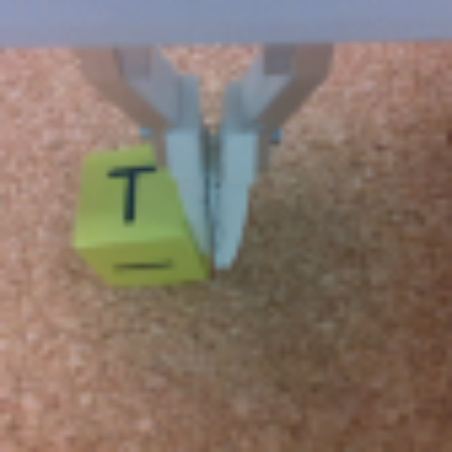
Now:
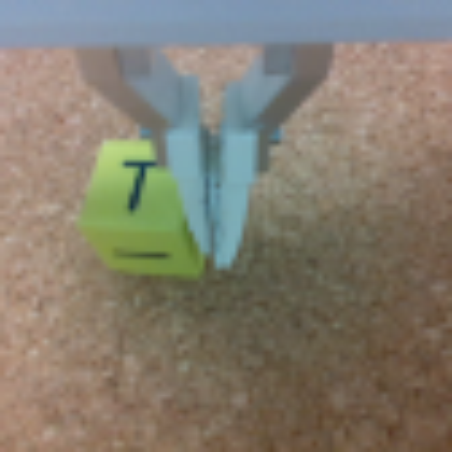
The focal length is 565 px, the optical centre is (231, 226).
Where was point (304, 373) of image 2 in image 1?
[205, 386]
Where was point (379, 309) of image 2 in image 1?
[274, 309]
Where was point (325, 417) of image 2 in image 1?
[229, 426]
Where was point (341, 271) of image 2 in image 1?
[235, 276]
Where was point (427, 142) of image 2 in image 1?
[307, 135]
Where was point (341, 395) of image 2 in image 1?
[243, 402]
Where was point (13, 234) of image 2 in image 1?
out of view
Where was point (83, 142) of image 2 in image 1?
out of view
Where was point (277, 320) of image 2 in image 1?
[175, 335]
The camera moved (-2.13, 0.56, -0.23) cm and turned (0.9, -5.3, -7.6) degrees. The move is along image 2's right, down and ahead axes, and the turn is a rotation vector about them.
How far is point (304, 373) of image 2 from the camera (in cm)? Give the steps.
Same point in image 1: (205, 386)
Lens distortion: small
With the camera's turn undone = (205, 386) rotated by (-0.9, 5.3, 7.6) degrees = (236, 394)
Disparity in x = 236 - 304 = -68 px
Pixels from centre = 236 - 231 = 5 px
Depth = (focal length × move right - pixels from centre × move ahead) / disparity = (565 × (-2.13) - 5 × (-0.23)) / (-68) = (-1203.45 - (-1.15)) / (-68) = -1202.3 / (-68) = 17.7 cm
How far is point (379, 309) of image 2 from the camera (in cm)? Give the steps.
Same point in image 1: (274, 309)
Lens distortion: small
With the camera's turn undone = (274, 309) rotated by (-0.9, 5.3, 7.6) degrees = (315, 328)
Disparity in x = 315 - 379 = -64 px
Pixels from centre = 315 - 231 = 84 px
Depth = (focal length × move right - pixels from centre × move ahead) / disparity = (565 × (-2.13) - 84 × (-0.23)) / (-64) = (-1203.45 - (-19.32)) / (-64) = -1184.13 / (-64) = 18.5 cm
